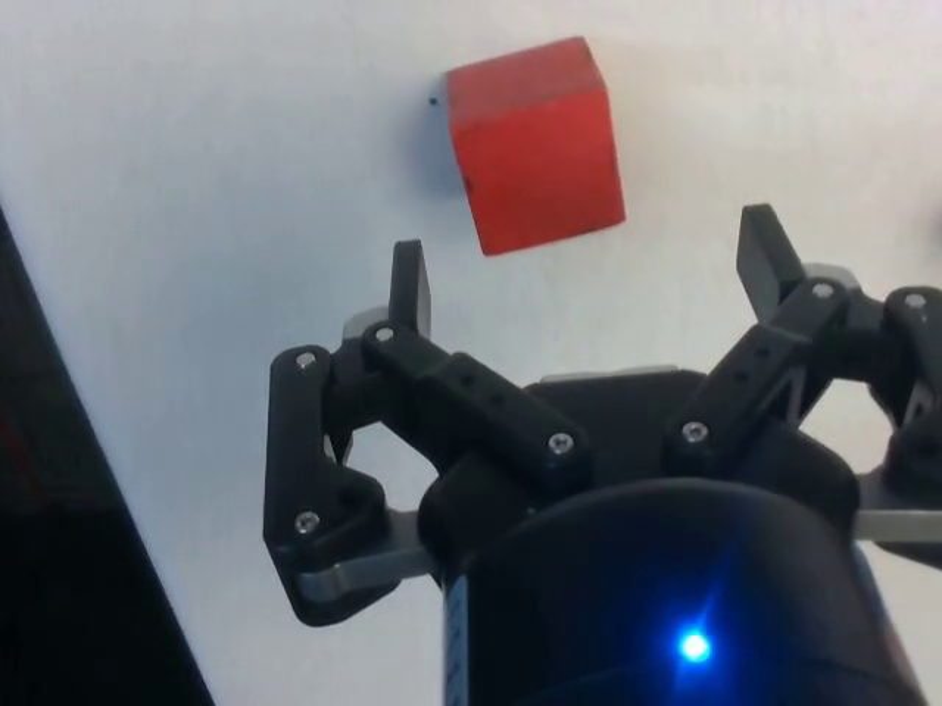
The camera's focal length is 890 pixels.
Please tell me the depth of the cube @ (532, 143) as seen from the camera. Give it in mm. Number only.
279
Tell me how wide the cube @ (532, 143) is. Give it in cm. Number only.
4.9
